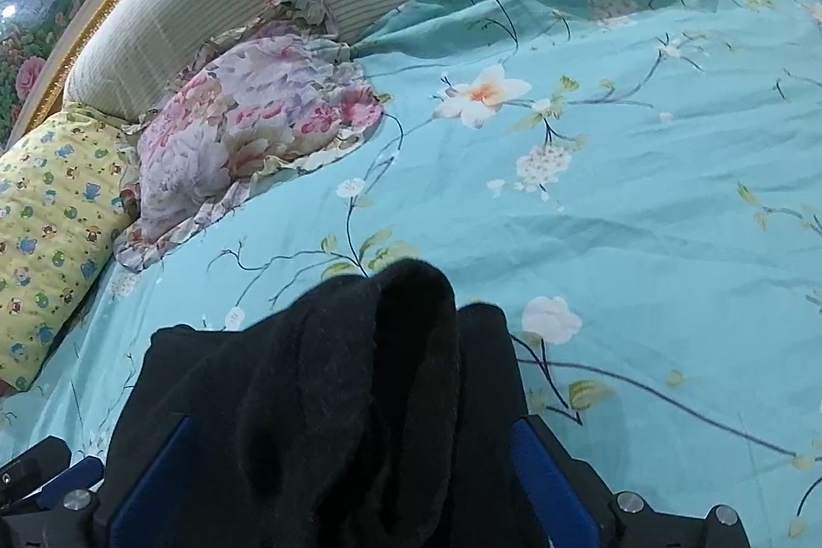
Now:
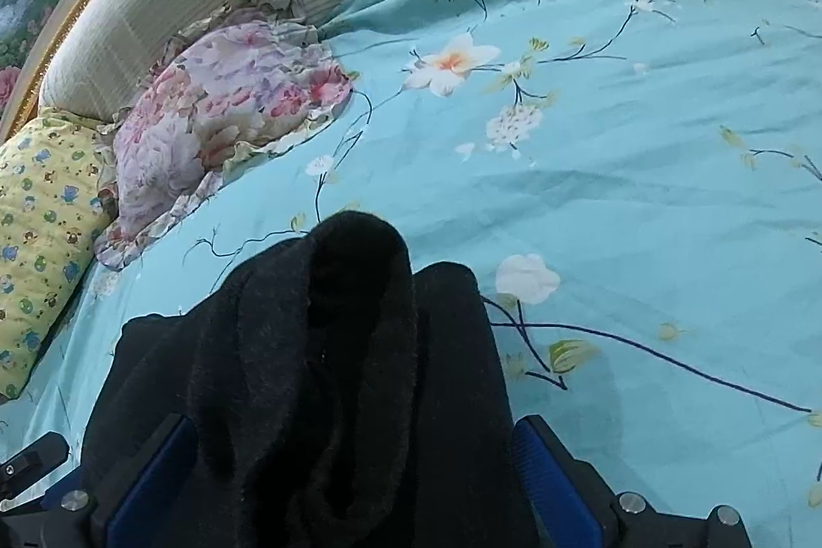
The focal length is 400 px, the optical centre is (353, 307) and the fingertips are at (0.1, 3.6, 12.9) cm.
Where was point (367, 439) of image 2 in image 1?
[409, 465]
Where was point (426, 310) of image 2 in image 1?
[464, 349]
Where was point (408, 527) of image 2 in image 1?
[444, 545]
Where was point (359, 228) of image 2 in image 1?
[414, 274]
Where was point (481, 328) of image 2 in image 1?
[510, 367]
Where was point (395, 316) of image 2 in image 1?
[440, 355]
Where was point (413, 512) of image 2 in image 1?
[444, 529]
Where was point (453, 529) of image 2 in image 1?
[479, 546]
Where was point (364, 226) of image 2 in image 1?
[418, 273]
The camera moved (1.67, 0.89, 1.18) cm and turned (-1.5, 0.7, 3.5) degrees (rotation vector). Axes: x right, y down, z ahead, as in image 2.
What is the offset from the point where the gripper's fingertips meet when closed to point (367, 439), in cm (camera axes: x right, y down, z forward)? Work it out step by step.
Same point in image 1: (409, 465)
Lens distortion: too large to triangulate
Estimated depth: about 12.0 cm
Right of the camera = (x - centre x) * depth / focal length = (367 - 353) * 12.0 / 400 = 0.4 cm
Down from the camera = (y - centre y) * depth / focal length = (439 - 307) * 12.0 / 400 = 4.0 cm
Offset = (right, down, depth) - fingertips = (0.4, 4.0, 12.0) - (0.1, 3.6, 12.9) = (0.3, 0.4, -0.9) cm
Is that point where the fingertips would close? yes
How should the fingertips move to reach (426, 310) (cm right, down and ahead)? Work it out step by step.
Same point in image 1: (464, 349)
Lens distortion: small
Corrected for the turn = (464, 349) rotated by (1.5, -0.7, -3.5) degrees = (461, 332)
Shift in x = 461 - 426 = 35 px
Pixels from centre = 461 - 353 = 108 px
Depth = (focal length * move right - pixels from centre * move ahead) / shift = (400 * 1.67 - 108 * 1.18) / 35 = (668 - 127.44) / 35 = 540.56 / 35 = 15.4 cm
Right of the camera = (x - centre x) * depth / focal length = (426 - 353) * 15.4 / 400 = 2.8 cm
Down from the camera = (y - centre y) * depth / focal length = (310 - 307) * 15.4 / 400 = 0.1 cm
Offset = (right, down, depth) - fingertips = (2.8, 0.1, 15.4) - (0.1, 3.6, 12.9) = (2.7, -3.5, 2.5) cm
Is that point where the fingertips would close? no
